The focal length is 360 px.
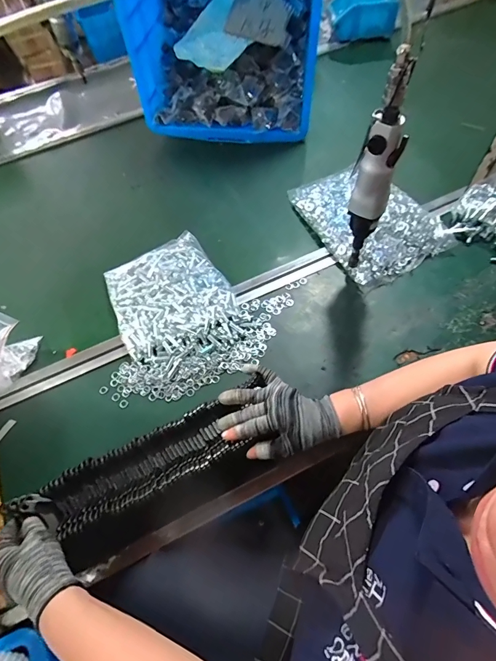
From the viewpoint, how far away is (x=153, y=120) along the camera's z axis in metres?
0.839

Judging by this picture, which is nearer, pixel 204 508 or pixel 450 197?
pixel 204 508

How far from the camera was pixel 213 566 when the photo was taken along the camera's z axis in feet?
1.579

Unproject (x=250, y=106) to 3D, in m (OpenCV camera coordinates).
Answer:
(0.006, -0.511, 0.819)

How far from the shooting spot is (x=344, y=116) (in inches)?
36.08

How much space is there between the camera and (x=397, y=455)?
0.992 feet

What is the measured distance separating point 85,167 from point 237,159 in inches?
14.31

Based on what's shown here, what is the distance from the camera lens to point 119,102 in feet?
2.981

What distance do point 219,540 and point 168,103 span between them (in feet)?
2.947

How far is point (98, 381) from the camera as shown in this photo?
0.584 metres

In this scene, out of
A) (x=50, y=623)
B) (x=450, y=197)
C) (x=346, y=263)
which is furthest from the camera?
(x=450, y=197)

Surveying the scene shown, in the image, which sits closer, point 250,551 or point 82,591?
point 82,591

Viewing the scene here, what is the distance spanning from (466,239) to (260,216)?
0.397m

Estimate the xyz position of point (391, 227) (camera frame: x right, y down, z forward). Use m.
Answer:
(0.259, -0.186, 0.647)

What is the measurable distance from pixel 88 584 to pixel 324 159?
1.029 m

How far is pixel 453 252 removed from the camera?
2.147 feet

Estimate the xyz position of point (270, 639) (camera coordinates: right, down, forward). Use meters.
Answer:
(0.027, 0.375, 0.436)

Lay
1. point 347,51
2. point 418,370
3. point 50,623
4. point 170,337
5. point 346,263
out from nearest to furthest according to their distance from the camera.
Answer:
point 50,623, point 418,370, point 170,337, point 346,263, point 347,51

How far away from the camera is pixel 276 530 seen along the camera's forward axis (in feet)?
1.702

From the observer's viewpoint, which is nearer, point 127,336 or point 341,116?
point 127,336

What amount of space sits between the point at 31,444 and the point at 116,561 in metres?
0.220

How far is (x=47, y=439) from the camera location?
554 millimetres

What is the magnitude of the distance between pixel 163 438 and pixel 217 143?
0.703 m
